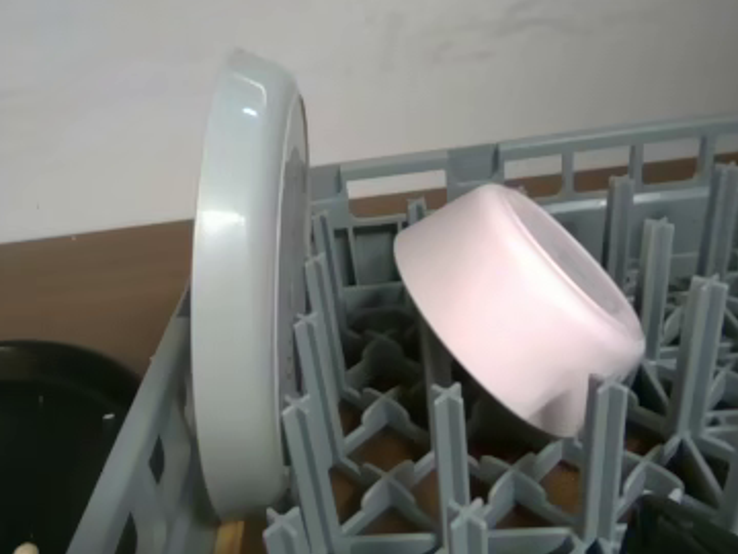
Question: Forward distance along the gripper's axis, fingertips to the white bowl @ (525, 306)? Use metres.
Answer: 0.157

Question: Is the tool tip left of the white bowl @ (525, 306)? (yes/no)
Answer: yes

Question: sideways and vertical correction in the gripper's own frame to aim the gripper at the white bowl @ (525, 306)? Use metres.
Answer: right: 0.088; down: 0.044

